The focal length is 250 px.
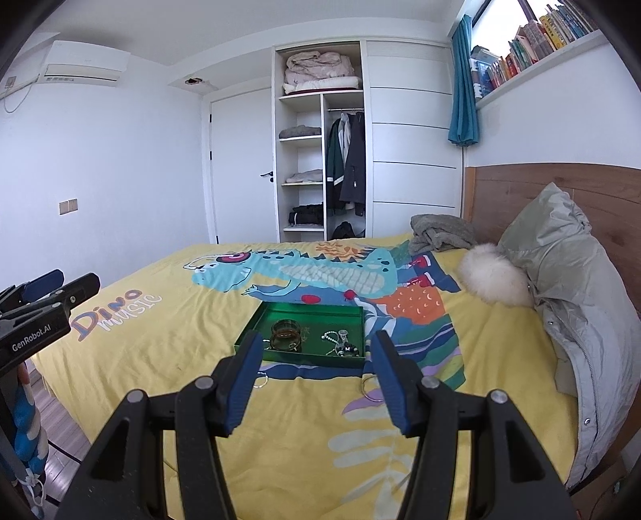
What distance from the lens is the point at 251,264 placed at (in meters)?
1.12

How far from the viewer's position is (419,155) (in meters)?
1.57

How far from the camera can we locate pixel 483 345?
0.36 metres

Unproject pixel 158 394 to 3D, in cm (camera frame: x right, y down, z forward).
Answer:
(-34.8, 28.4, 38.5)

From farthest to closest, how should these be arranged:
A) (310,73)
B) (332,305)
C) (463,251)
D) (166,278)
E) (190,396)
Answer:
(310,73)
(166,278)
(463,251)
(332,305)
(190,396)

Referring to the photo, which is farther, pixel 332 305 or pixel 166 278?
pixel 166 278

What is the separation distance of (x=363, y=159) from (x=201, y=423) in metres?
1.87

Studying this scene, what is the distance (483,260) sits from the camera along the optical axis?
0.56 meters

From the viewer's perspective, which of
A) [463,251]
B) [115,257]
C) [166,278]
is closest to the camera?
[463,251]

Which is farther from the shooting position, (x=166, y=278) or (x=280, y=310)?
(x=166, y=278)

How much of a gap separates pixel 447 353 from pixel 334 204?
161.6cm

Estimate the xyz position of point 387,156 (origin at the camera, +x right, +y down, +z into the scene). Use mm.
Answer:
(482, -747, 1624)

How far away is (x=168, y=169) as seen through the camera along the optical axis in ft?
6.62

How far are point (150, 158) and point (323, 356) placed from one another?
2.35 metres

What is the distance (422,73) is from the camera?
1337 mm

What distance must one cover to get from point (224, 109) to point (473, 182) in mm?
2587

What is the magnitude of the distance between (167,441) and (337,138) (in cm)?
201.0

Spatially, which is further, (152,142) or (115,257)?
(152,142)

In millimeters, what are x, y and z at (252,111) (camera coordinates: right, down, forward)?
(-724, -1609, 2236)

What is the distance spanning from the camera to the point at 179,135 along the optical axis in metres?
2.08

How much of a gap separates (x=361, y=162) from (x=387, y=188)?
27.0 cm

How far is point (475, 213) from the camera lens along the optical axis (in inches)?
49.91

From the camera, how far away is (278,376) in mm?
471
